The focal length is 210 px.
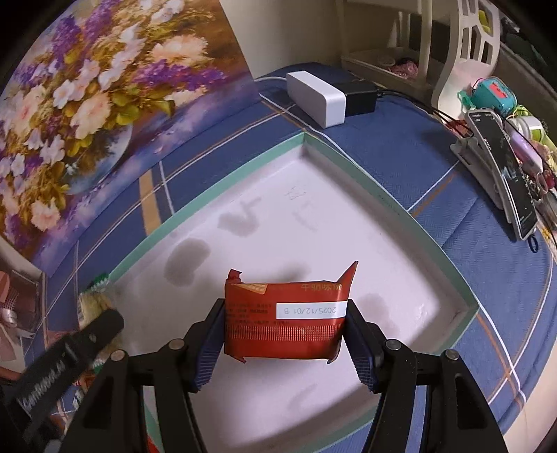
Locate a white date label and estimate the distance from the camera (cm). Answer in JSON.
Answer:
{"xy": [311, 311], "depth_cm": 9.5}

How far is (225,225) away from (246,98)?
0.225 metres

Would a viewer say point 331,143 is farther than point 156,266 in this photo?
Yes

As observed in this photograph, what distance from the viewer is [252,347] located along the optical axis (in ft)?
0.316

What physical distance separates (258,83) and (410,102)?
0.272m

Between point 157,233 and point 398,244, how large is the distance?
0.222 metres

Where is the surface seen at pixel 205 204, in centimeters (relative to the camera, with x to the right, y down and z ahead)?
(-7.4, -3.9, 19.6)

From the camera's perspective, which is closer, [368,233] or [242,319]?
[242,319]

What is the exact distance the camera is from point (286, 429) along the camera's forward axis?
121mm

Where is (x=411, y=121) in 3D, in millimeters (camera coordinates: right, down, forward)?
(181, -173, 222)

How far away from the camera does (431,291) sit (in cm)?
14.0

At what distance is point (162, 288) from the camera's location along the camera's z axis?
0.187 metres

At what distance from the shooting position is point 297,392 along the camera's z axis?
13.2 centimetres

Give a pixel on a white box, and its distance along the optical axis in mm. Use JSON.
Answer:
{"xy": [317, 98], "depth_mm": 208}

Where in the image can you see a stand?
(483,172)

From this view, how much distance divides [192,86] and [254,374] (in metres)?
0.354

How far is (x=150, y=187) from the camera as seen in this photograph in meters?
0.257

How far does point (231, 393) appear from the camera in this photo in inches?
5.47

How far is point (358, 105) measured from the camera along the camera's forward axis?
0.223 metres

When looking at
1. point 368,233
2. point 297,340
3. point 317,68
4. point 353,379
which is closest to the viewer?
point 297,340
